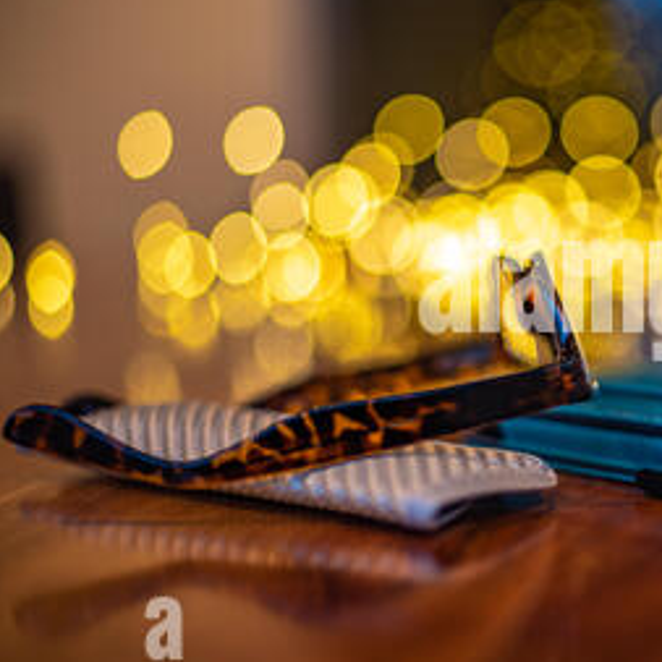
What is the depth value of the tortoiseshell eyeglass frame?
Approx. 0.466 m.
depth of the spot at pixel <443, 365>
Approx. 0.586 m.
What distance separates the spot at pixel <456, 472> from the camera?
Approx. 0.469 m.
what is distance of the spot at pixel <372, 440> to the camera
Approx. 0.466 m.
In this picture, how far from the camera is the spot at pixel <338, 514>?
Approx. 0.480 m.
